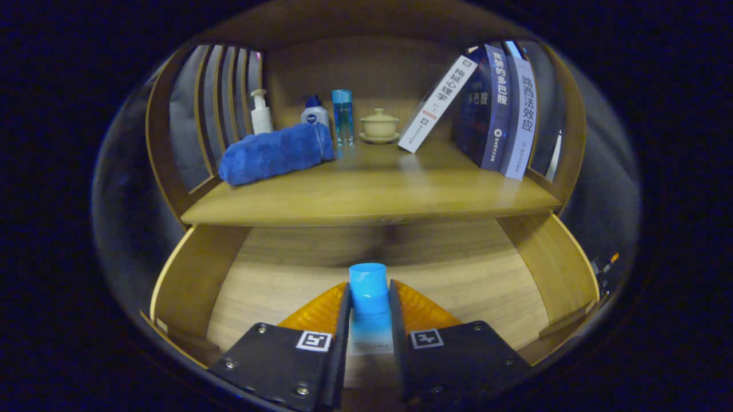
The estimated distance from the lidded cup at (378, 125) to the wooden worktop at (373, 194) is 0.226 m.
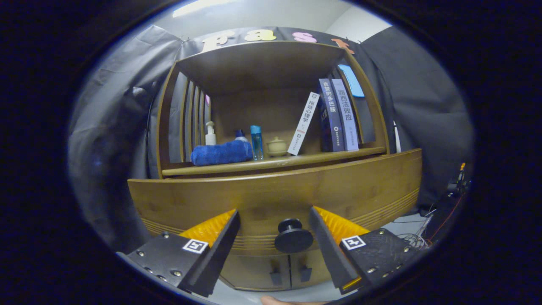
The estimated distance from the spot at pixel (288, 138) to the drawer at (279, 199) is 0.489 m.
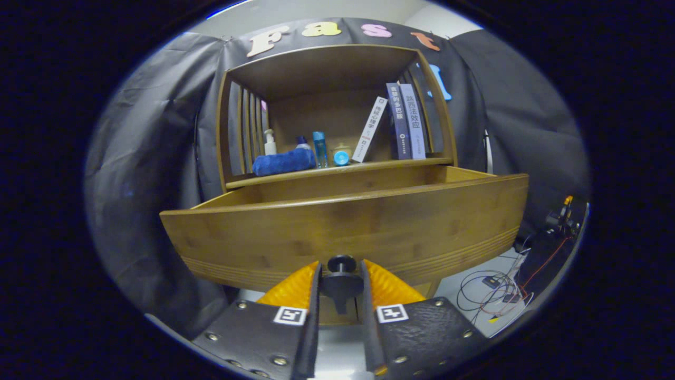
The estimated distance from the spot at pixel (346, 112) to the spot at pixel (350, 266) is 0.683 m.
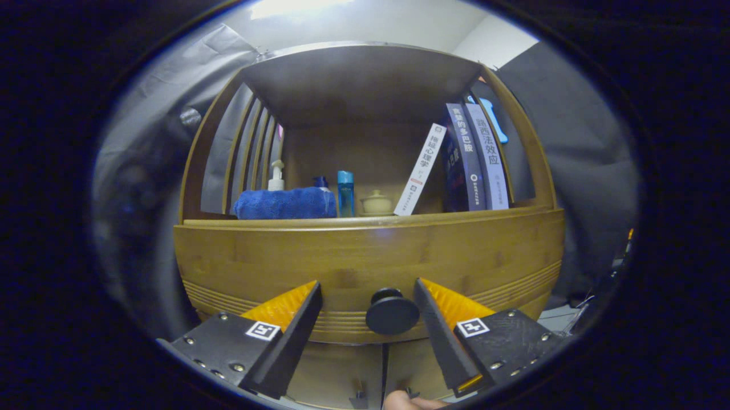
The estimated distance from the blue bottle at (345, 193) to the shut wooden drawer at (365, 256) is 0.324 m.
